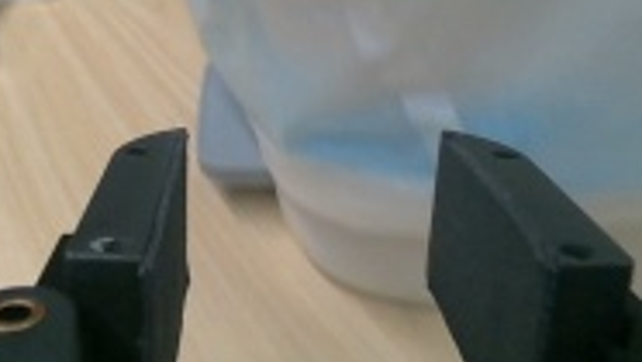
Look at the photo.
Input: Roughly how far is the point at [405, 177] from the point at [629, 149] in the actual scene in centimeters? Format: JSON
Output: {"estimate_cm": 6}
Input: distance camera the point at [629, 149]
In centimeters, please. Format: JSON
Output: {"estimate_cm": 18}
Input: Is the point at [288, 222] or is the point at [291, 56] the farther one from the camera? Format: JSON
Output: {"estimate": "point at [288, 222]"}
Input: How far away from the viewer does the point at [270, 132] sit in centimeters? Format: JSON
Output: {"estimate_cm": 23}
